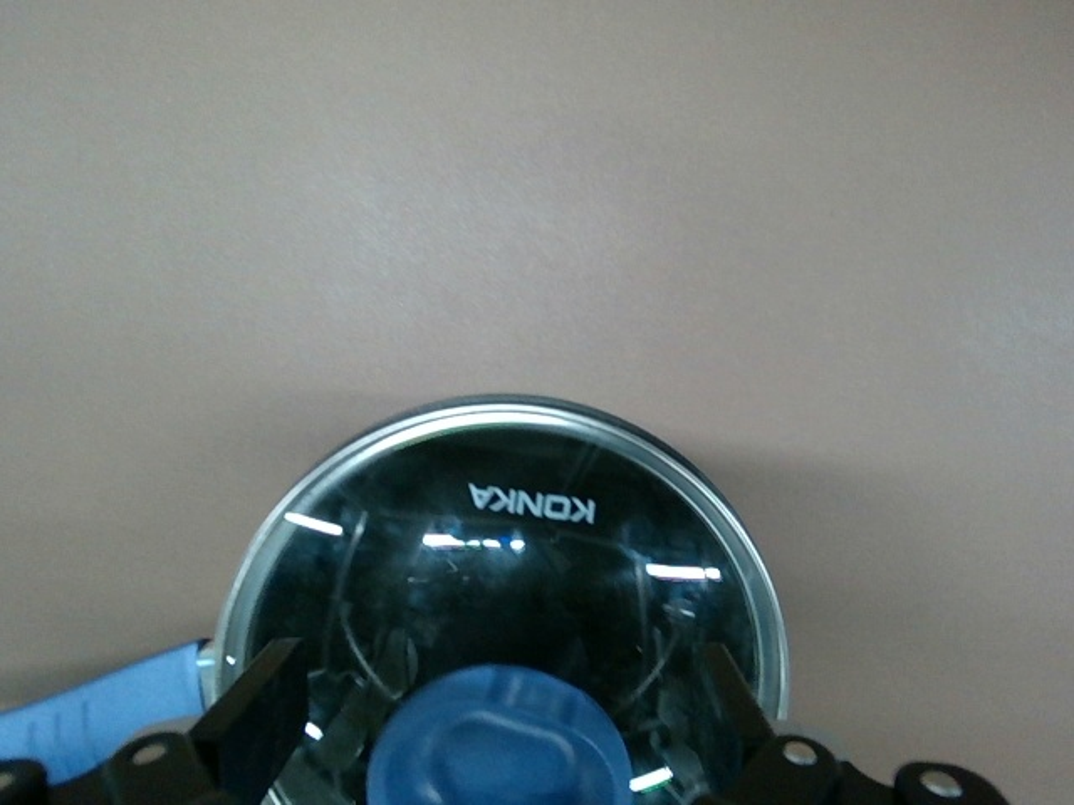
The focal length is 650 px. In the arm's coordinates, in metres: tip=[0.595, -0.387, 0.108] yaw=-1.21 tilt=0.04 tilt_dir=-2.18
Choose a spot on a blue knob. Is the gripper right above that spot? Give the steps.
Blue knob: at (494, 755)
Where the gripper would land: (501, 655)
Offset right in the picture ≈ -0.002 m
Offset up in the picture ≈ -0.014 m
Picture right, in the arm's axes = (cos(yaw), sin(yaw)) = (cos(-1.21), sin(-1.21)) = (0.353, -0.936)
Picture up, in the arm's axes = (-sin(yaw), cos(yaw)) = (0.936, 0.353)
Move = offset right * picture right + offset up * picture up = -0.002 * (0.353, -0.936) + (-0.014) * (0.936, 0.353) = (-0.014, -0.003) m
Target = tip + move = (0.595, -0.387) + (-0.014, -0.003) = (0.581, -0.390) m
Distance to move = sqrt((-0.014)^2 + (-0.003)^2) = 0.014 m
Lined up (within 0.02 m)? 0.014 < 0.02, so yes
